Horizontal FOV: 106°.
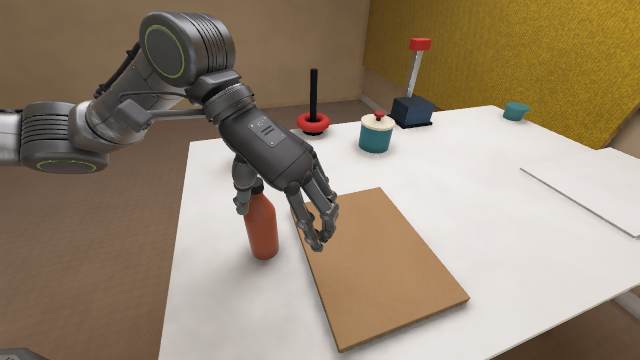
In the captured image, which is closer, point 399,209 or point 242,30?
point 399,209

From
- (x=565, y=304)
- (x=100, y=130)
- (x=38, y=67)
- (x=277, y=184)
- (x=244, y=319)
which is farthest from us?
(x=38, y=67)

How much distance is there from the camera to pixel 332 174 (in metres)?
0.752

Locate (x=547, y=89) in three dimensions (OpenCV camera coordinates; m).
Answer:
(1.250, -0.497, 1.337)

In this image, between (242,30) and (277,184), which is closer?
(277,184)

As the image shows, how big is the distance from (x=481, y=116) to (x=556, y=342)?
1080mm

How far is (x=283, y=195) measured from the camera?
0.670 meters

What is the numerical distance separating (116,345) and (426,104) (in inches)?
65.01

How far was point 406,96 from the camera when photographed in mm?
1048

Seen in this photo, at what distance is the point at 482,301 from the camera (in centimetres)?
45.7

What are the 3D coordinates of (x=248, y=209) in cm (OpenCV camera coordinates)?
(-11.5, 4.7, 39.1)

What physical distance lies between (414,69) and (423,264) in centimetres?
80.5

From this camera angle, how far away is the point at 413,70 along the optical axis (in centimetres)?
98.3

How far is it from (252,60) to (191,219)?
258.7cm

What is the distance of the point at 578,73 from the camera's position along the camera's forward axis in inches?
47.49

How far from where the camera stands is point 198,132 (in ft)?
8.280

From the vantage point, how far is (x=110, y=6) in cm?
210.2

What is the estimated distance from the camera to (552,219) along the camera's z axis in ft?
2.073

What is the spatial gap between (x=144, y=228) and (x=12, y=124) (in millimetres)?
1366

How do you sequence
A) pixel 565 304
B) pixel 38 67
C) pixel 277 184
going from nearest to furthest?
pixel 277 184
pixel 565 304
pixel 38 67

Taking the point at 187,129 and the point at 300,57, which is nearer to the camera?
the point at 187,129

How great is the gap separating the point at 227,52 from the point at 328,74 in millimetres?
3041

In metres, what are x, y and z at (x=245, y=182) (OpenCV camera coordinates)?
(-0.094, 0.003, 0.307)
